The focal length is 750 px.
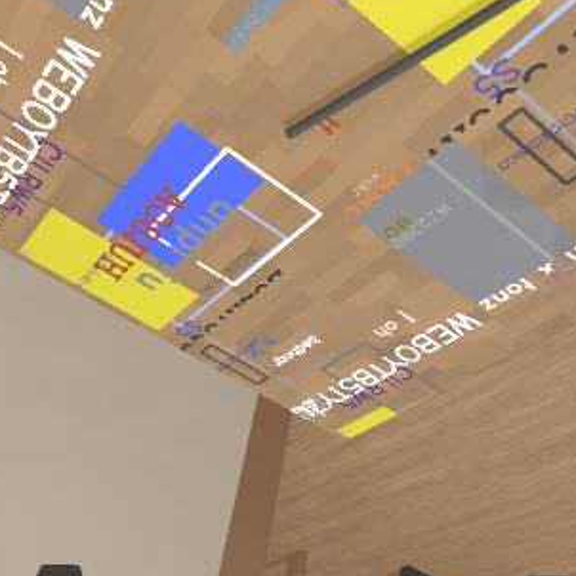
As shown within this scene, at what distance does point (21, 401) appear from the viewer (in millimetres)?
682

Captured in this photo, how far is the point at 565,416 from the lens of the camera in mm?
1930

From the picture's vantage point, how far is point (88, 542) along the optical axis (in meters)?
0.66

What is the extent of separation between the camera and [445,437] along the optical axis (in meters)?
2.09

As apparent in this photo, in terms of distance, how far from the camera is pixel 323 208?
0.45m

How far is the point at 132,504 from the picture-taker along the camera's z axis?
0.70 metres

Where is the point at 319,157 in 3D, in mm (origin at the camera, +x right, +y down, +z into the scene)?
(18, -73, 420)

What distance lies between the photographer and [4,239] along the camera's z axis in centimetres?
51.5

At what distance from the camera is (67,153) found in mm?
448

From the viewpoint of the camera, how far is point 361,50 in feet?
1.21
